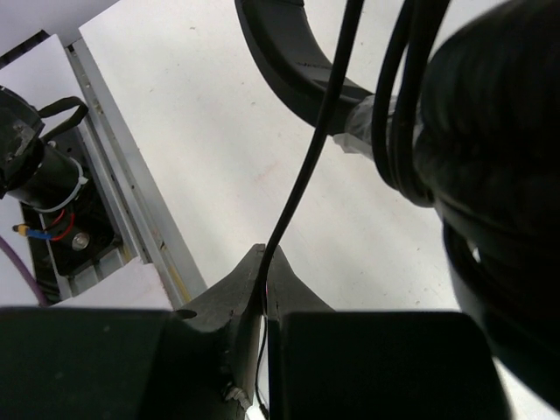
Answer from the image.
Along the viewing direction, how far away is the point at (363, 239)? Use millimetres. 281
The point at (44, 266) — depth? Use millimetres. 350
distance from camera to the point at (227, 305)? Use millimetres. 82
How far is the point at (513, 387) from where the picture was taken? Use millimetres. 220
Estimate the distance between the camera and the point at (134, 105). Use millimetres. 415
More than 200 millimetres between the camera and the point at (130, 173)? yes
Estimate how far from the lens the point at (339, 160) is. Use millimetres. 315
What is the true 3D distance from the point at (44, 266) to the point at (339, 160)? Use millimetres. 317
